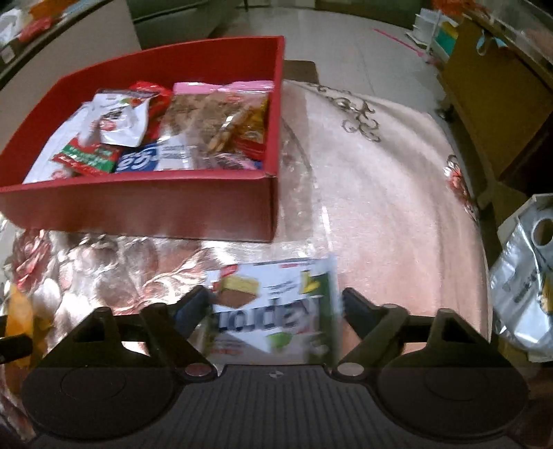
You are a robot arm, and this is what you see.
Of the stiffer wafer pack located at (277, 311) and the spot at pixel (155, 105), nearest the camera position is the stiffer wafer pack located at (277, 311).
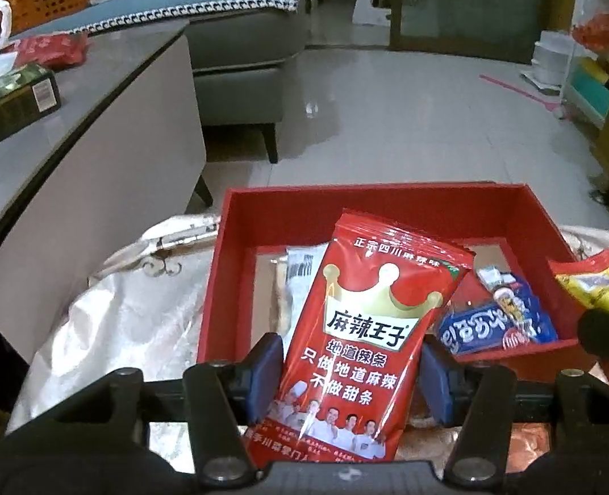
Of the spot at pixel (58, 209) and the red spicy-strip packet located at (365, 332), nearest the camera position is the red spicy-strip packet located at (365, 332).
